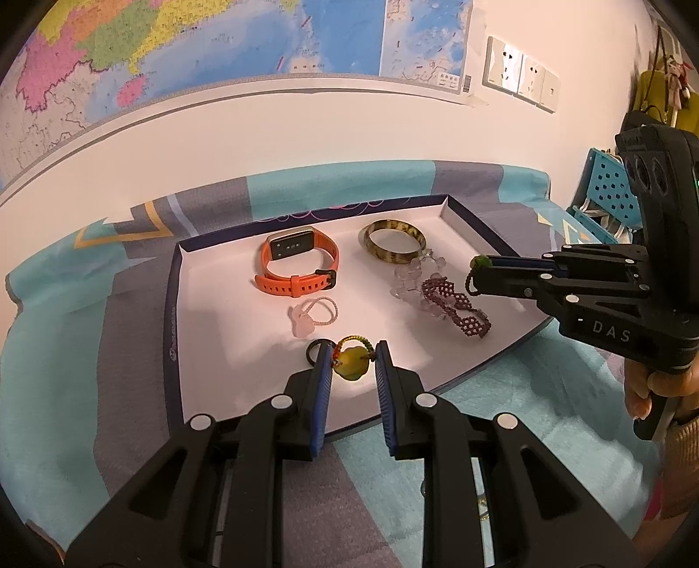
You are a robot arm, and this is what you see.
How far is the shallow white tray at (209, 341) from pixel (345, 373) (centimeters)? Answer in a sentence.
In the real scene, the shallow white tray at (209, 341) and pixel (345, 373) are separated by 11.2 cm, point to point.

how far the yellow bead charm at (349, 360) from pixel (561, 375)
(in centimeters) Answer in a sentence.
As the crow flies, the yellow bead charm at (349, 360) to pixel (561, 375) is 19.0 cm.

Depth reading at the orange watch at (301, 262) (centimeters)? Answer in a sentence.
Measured from the camera, the orange watch at (301, 262) is 23.6 cm away.

